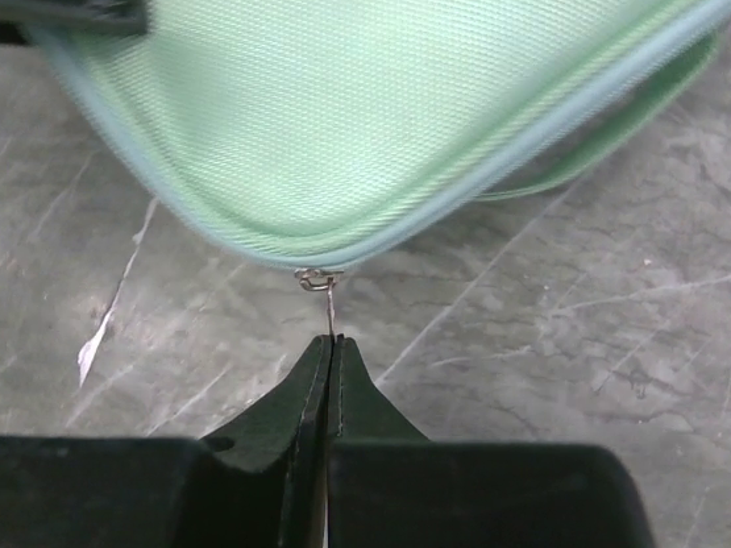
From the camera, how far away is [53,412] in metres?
0.220

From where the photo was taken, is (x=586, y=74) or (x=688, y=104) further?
(x=688, y=104)

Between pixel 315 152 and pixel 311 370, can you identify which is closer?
pixel 311 370

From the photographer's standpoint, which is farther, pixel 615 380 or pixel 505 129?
pixel 615 380

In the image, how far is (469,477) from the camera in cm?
3.2

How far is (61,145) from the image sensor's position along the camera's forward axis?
0.712ft

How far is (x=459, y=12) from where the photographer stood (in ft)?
0.427

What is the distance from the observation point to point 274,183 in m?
0.135

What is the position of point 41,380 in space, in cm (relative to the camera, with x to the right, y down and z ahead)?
(-14.1, 4.6, 21.9)

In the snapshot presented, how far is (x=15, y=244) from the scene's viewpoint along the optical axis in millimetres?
217

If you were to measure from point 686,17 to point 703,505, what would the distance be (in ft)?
0.711

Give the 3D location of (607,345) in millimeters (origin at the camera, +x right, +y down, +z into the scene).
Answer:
(110, 33, 236)

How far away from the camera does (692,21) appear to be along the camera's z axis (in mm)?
139

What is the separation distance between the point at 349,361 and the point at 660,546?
0.214 meters

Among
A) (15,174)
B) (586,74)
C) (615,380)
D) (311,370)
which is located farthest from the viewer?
(615,380)

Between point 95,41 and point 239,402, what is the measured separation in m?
0.150

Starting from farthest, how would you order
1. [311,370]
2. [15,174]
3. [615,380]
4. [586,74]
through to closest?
[615,380]
[15,174]
[586,74]
[311,370]

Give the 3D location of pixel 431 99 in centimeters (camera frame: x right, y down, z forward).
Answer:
(1.7, -4.4, 13.3)

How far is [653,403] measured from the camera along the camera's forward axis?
238 millimetres

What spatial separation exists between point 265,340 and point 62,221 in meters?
0.100

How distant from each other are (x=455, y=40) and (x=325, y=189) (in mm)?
49

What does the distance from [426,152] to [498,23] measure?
0.118 feet

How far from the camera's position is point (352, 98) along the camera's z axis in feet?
0.441
